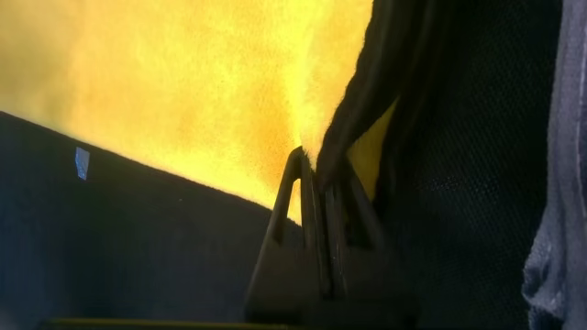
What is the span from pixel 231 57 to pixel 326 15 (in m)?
0.053

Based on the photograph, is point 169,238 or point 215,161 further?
point 169,238

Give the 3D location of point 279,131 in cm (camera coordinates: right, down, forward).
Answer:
(-0.6, -1.8, 14.7)

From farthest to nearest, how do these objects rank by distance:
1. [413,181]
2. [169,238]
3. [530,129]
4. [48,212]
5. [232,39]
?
[48,212] → [169,238] → [232,39] → [413,181] → [530,129]

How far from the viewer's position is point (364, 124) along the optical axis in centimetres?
12.0

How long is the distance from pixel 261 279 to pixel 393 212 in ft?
0.265

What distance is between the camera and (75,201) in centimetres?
24.9

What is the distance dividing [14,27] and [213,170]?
199 millimetres

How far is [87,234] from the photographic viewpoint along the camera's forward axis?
0.251 m

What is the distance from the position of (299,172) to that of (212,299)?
0.132 m

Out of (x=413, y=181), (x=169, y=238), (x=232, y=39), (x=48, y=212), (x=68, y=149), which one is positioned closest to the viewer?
(x=413, y=181)

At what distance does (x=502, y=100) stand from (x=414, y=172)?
42 mm

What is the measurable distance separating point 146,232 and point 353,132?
175mm

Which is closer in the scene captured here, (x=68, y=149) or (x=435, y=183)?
(x=435, y=183)

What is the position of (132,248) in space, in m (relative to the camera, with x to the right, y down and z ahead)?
(-0.122, 0.062, 0.228)

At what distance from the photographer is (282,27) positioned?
0.138m

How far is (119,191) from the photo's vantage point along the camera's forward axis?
221 millimetres

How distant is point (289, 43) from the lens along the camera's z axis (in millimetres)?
138

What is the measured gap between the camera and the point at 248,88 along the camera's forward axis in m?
0.152

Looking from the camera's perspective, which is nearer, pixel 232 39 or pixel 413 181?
pixel 413 181

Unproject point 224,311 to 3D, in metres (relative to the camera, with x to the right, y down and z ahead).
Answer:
(-0.044, 0.095, 0.196)

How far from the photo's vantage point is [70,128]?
223 millimetres

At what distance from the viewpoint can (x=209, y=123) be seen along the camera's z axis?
0.165 metres
